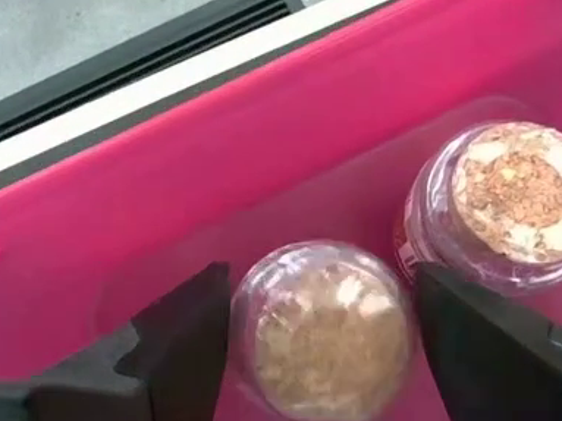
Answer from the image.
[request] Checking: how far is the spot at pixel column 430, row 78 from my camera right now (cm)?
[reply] Close to 13.4 centimetres.
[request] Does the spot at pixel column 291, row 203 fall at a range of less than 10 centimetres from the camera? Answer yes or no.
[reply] no
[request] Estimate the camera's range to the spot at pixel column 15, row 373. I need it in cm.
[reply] The camera is 12.3 centimetres from the spot at pixel column 15, row 373.
